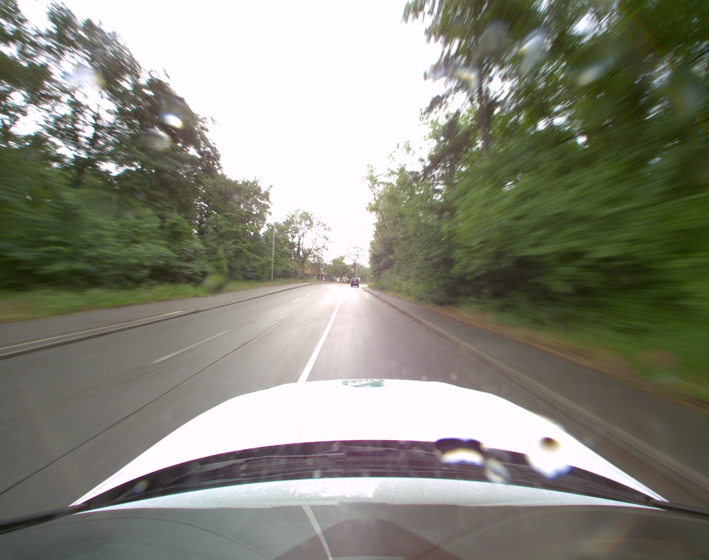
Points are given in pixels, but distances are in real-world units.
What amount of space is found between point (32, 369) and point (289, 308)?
362 inches

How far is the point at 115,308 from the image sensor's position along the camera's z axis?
10855 millimetres

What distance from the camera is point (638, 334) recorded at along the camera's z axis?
4.18 m

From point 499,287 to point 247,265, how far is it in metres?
28.4

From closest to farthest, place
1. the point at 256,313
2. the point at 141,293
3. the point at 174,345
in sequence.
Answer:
the point at 174,345 < the point at 256,313 < the point at 141,293

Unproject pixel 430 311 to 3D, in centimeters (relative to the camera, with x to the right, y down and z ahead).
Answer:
(311, 142, 1156)

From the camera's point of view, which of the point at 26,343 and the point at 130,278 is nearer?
the point at 26,343

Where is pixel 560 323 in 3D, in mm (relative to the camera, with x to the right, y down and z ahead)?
(4350, 955, 5734)

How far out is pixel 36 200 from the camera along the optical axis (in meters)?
11.3

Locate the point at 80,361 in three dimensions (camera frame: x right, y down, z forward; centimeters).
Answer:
(-513, 151, 488)

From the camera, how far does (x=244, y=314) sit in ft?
36.4

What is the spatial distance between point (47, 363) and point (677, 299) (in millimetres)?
10785

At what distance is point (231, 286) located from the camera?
73.8ft

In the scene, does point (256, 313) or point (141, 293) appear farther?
point (141, 293)

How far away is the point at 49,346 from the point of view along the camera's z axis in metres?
5.80

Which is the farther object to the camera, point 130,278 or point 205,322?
point 130,278

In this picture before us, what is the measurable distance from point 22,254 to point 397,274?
81.5ft

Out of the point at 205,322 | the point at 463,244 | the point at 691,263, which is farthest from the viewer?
the point at 205,322

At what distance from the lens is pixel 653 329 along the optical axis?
13.3 feet

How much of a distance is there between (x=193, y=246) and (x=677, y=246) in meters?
21.7

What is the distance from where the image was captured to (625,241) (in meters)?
4.92

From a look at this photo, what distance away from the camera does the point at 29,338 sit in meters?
6.07

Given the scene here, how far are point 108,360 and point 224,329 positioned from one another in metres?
3.03
